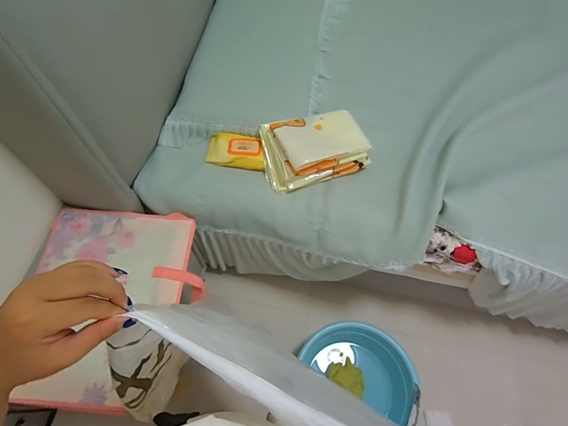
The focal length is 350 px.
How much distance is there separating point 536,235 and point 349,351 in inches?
27.32

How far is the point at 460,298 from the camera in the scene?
4.298ft

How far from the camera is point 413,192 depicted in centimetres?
94.4

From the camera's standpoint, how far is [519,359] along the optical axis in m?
1.273

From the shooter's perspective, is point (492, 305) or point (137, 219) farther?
point (492, 305)

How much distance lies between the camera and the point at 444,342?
130.9 cm

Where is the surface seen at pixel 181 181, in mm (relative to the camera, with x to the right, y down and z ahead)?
(-295, -89, 984)

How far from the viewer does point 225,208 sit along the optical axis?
98.4 cm

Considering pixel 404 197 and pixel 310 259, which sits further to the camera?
pixel 310 259

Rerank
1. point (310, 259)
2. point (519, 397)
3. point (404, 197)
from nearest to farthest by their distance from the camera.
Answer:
point (404, 197) < point (310, 259) < point (519, 397)

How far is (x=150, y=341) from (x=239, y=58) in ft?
2.841

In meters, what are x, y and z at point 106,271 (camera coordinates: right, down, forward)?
(-0.144, 0.047, 0.277)

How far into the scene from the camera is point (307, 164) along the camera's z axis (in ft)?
2.996

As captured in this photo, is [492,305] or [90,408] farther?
[492,305]

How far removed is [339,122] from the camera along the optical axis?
983 mm

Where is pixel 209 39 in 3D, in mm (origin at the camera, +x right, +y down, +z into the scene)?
(-231, -541, 1072)

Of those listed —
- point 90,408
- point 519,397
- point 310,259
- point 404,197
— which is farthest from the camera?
point 519,397

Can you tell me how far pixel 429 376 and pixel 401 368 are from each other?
0.260 m

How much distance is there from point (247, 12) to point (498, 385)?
1508 mm

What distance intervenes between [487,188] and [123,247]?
1060 millimetres

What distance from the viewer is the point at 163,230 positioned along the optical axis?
0.968 meters

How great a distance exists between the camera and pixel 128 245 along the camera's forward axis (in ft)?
3.142

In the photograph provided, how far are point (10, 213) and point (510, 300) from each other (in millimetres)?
1369
